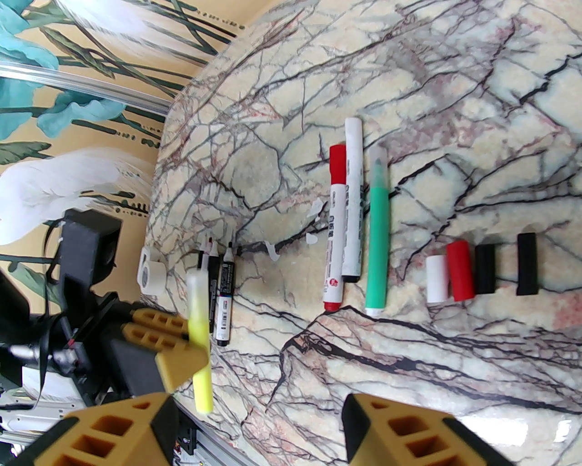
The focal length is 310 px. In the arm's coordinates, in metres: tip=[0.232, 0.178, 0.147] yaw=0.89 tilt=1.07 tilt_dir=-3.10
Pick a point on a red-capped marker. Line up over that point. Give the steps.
Red-capped marker: pixel (334, 227)
Where the gripper would land: (430, 336)
Error right in the picture ≈ -0.071 m
Error up in the picture ≈ 0.091 m
Picture right, in the arm's axes = (cos(yaw), sin(yaw)) = (cos(0.89), sin(0.89)) = (0.629, 0.777)
Picture up, in the arm's axes = (-sin(yaw), cos(yaw)) = (-0.777, 0.629)
Move = error right × picture right + error up × picture up = -0.071 × (0.629, 0.777) + 0.091 × (-0.777, 0.629) = (-0.115, 0.002) m
Goal = tip + move = (0.232, 0.178) + (-0.115, 0.002) = (0.117, 0.180) m
Distance to move = √((-0.115)² + 0.002²) = 0.115 m
Already lined up (within 0.02 m)? 0.115 ≥ 0.02, so no
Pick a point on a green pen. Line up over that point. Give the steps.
Green pen: pixel (378, 232)
Where the gripper would land: (430, 336)
Error right in the picture ≈ -0.034 m
Error up in the picture ≈ 0.080 m
Picture right, in the arm's axes = (cos(yaw), sin(yaw)) = (cos(0.89), sin(0.89)) = (0.629, 0.777)
Picture up, in the arm's axes = (-sin(yaw), cos(yaw)) = (-0.777, 0.629)
Move = error right × picture right + error up × picture up = -0.034 × (0.629, 0.777) + 0.080 × (-0.777, 0.629) = (-0.084, 0.024) m
Goal = tip + move = (0.232, 0.178) + (-0.084, 0.024) = (0.148, 0.202) m
Distance to move = √((-0.084)² + 0.024²) = 0.087 m
Already lined up (within 0.02 m)? 0.087 ≥ 0.02, so no
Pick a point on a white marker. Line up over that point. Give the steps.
White marker: pixel (352, 200)
Where the gripper would land: (430, 336)
Error right in the picture ≈ -0.054 m
Error up in the picture ≈ 0.111 m
Picture right, in the arm's axes = (cos(yaw), sin(yaw)) = (cos(0.89), sin(0.89)) = (0.629, 0.777)
Picture up, in the arm's axes = (-sin(yaw), cos(yaw)) = (-0.777, 0.629)
Move = error right × picture right + error up × picture up = -0.054 × (0.629, 0.777) + 0.111 × (-0.777, 0.629) = (-0.120, 0.028) m
Goal = tip + move = (0.232, 0.178) + (-0.120, 0.028) = (0.112, 0.206) m
Distance to move = √((-0.120)² + 0.028²) = 0.123 m
Already lined up (within 0.02 m)? 0.123 ≥ 0.02, so no
